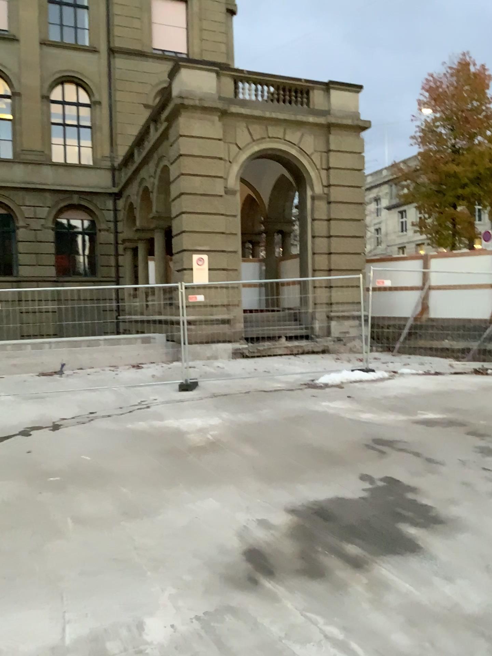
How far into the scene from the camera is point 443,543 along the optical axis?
10.9 feet

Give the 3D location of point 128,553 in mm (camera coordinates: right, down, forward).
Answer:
(-724, 1443, 3377)

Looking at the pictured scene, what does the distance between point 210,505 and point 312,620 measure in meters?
1.64

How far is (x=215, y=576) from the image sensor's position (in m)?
3.04

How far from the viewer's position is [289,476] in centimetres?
471

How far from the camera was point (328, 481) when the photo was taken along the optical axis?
179 inches

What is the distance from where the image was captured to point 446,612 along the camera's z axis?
2.61 meters

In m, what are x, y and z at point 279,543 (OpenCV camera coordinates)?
(0.22, 1.40, 3.43)

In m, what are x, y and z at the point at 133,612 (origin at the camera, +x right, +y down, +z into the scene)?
(-0.56, 1.46, 2.72)

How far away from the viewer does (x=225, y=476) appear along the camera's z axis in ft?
15.7

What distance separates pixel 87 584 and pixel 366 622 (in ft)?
4.98

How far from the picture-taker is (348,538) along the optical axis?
3.45 m

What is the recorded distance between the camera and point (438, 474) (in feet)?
15.1

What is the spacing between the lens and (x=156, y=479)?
4.77m
